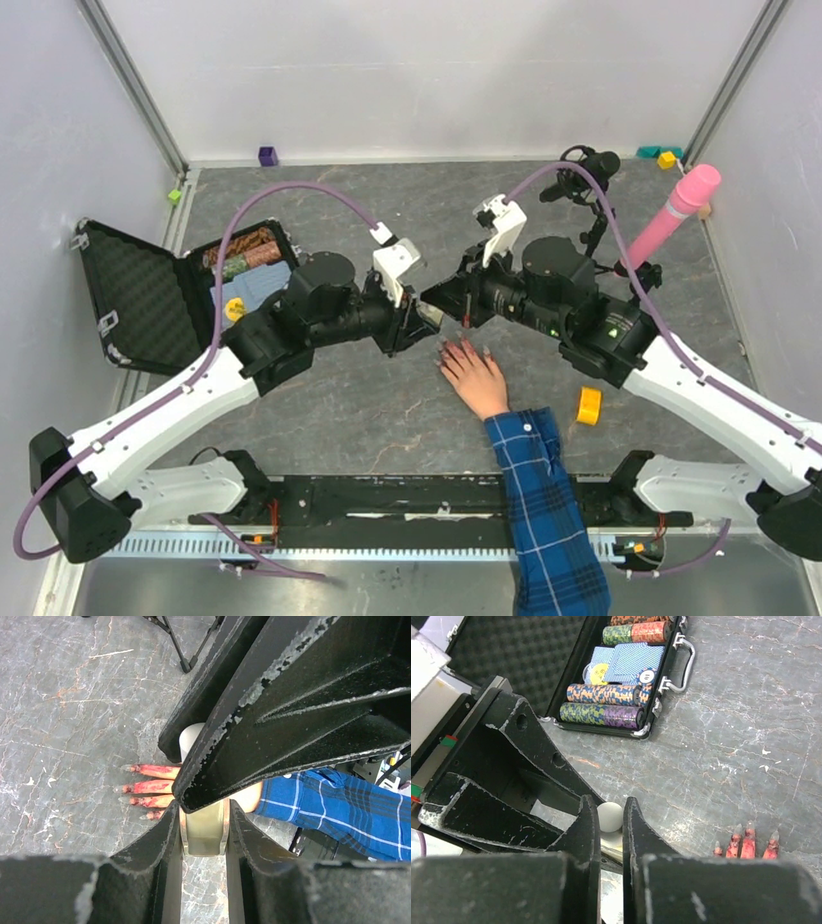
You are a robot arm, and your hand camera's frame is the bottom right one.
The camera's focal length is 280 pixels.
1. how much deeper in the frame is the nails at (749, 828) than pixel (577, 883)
Relative to pixel (577, 883), the nails at (749, 828) is further back by 333 mm.
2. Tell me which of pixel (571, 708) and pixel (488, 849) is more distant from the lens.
Measured from the camera, the farther of pixel (571, 708) and pixel (488, 849) is pixel (571, 708).
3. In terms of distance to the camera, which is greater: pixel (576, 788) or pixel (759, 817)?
Depth comparison of pixel (576, 788) and pixel (759, 817): the farther is pixel (759, 817).
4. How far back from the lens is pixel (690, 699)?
From the lens, pixel (690, 699) is about 488 mm away.
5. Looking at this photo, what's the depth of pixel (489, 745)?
From the viewpoint of this photo, pixel (489, 745) is 133 mm away.
